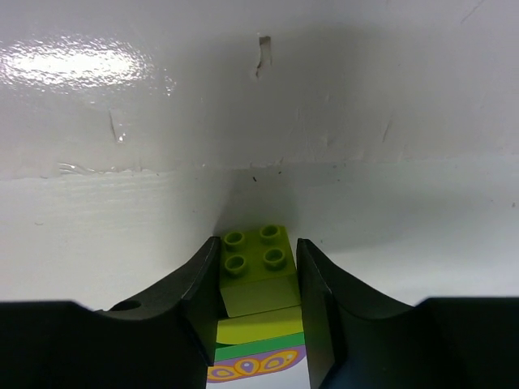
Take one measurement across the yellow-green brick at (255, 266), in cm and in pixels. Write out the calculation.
Physical size ~ 3.5 cm
Opposite edges: (249, 231), (263, 311)
Size in pixels = sqrt((263 - 249)**2 + (311 - 231)**2) = 81 px
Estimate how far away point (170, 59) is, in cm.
9.9
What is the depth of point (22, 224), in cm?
12.9
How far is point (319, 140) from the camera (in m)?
0.12
